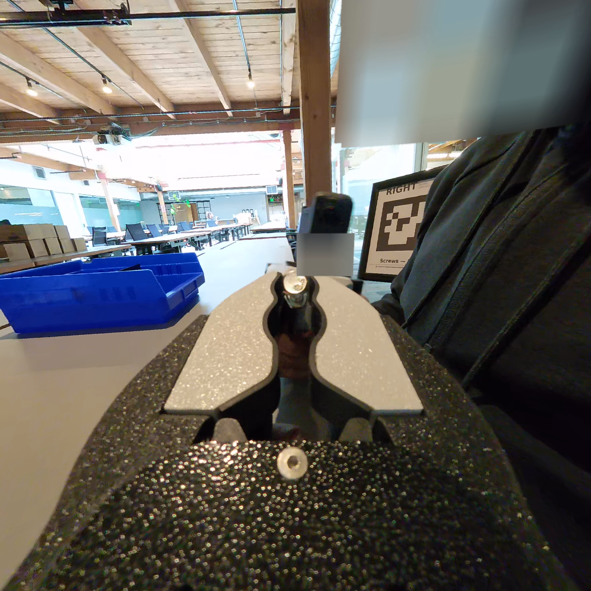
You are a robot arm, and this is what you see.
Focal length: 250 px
Is the blue bin located at [96, 291] or the grey table located at [64, 383] the nearer one?
Answer:
Comparing how far the blue bin located at [96, 291] and the grey table located at [64, 383] are from the camera, the nearer is the grey table.
Is the spot at [284, 58] or the spot at [513, 221] the nearer one?
Answer:
Comparing how far the spot at [284, 58] and the spot at [513, 221] are from the camera, the nearer is the spot at [513, 221].
Is the spot at [205, 91] or the spot at [460, 340] the nearer one?
Answer:
Comparing how far the spot at [205, 91] and the spot at [460, 340] are from the camera, the nearer is the spot at [460, 340].
Is the spot at [371, 247] or the spot at [288, 459] the nearer one?
Answer:
Comparing how far the spot at [371, 247] and the spot at [288, 459] are from the camera, the nearer is the spot at [288, 459].
What's the camera depth reading for the spot at [66, 103]?
Answer:
The spot at [66, 103] is at a depth of 4804mm.
Please estimate how far the blue bin located at [96, 291] lies from the grey table located at [64, 383].
Answer:
distance from the blue bin located at [96, 291] to the grey table located at [64, 383] is roughly 176mm
